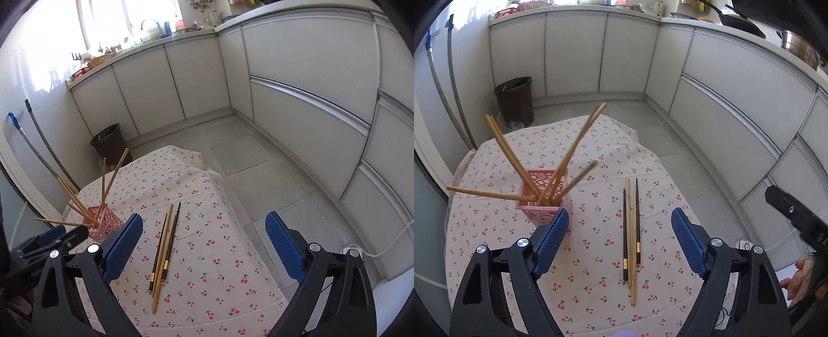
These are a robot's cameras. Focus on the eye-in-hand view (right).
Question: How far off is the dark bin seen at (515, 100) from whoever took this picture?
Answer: ~69.3 cm

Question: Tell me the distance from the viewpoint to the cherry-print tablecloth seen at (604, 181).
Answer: ~36.6 cm

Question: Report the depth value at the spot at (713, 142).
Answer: ~71.7 cm

